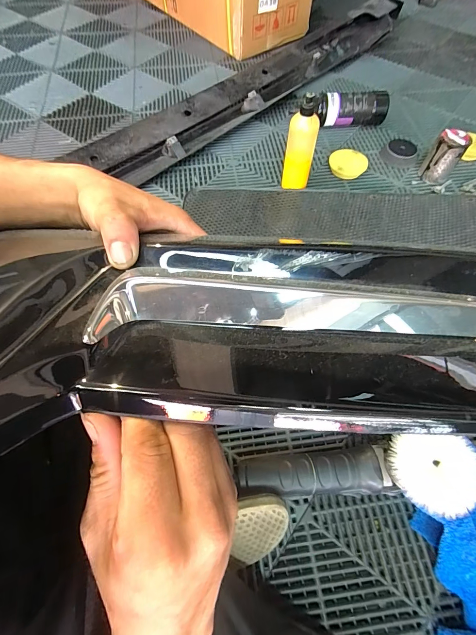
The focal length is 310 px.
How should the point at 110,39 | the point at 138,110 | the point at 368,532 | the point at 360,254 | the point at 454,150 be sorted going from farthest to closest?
the point at 110,39 → the point at 138,110 → the point at 454,150 → the point at 368,532 → the point at 360,254

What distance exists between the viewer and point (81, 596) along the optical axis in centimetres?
30.5

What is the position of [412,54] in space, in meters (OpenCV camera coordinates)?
(0.635, -0.957, 1.194)

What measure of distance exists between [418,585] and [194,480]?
1.645 feet

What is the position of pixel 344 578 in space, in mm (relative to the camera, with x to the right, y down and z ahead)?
(152, 375, 436)

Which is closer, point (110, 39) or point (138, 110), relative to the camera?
point (138, 110)

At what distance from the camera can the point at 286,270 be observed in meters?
0.212

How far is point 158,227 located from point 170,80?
1.150 meters

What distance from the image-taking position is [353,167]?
2.744 ft

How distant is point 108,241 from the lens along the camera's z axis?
21.7cm

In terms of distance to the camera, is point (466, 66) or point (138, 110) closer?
point (138, 110)

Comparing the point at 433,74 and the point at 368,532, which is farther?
the point at 433,74

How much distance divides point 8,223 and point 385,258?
333mm

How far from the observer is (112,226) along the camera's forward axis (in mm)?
215

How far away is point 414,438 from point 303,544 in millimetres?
230

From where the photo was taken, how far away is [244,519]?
38.6 centimetres

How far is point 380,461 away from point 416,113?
1.059 m

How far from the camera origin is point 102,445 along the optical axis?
15.2 cm

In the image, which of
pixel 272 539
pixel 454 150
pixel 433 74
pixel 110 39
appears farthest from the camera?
pixel 110 39

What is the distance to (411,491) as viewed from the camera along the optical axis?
1.222 ft

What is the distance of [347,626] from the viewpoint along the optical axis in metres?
0.409

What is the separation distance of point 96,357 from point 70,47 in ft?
5.082

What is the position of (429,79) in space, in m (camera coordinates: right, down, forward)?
(0.642, -0.797, 1.097)
